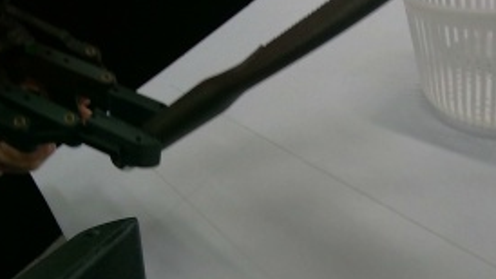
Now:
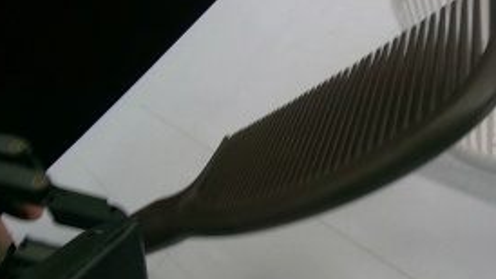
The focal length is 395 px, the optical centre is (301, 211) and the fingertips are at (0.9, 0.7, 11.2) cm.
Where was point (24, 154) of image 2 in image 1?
[96, 59]
